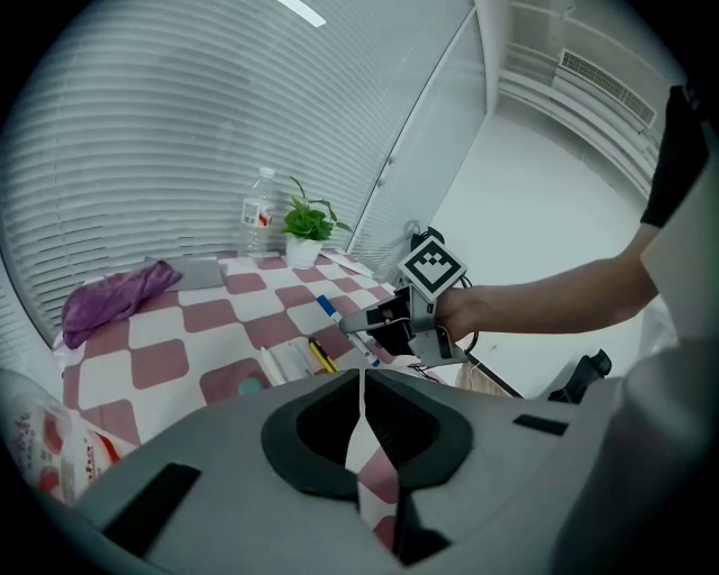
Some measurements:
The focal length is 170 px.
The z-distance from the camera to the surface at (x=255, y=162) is 314 mm.
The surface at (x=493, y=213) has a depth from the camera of 1253 mm.
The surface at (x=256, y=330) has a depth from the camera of 250 mm.
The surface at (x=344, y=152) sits 472 mm from the camera.
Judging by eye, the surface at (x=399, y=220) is 1066 mm from the camera.
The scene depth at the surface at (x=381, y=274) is 1466 mm.
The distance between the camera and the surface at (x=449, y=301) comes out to 198 mm.
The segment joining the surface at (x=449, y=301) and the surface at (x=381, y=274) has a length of 1276 mm.
